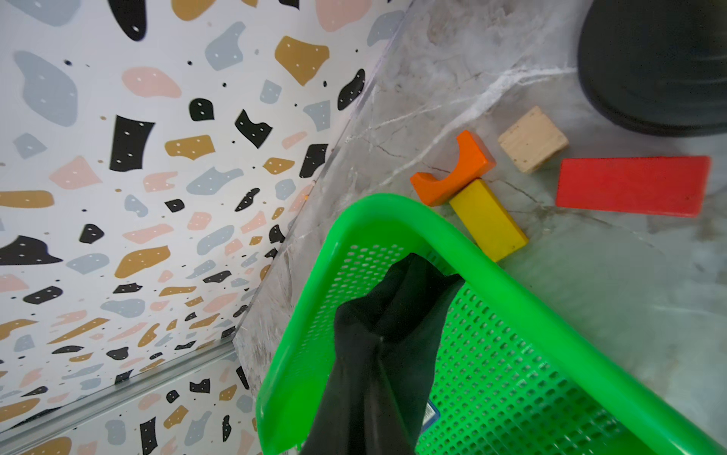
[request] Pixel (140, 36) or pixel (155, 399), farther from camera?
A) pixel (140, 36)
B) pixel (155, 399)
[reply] B
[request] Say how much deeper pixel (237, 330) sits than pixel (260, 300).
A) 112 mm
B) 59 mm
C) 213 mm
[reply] A
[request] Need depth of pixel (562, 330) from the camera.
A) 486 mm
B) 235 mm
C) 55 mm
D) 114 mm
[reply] D
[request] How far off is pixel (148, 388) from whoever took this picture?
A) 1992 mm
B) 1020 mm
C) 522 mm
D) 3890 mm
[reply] C
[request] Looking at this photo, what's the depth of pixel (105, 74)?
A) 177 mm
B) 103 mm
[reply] A
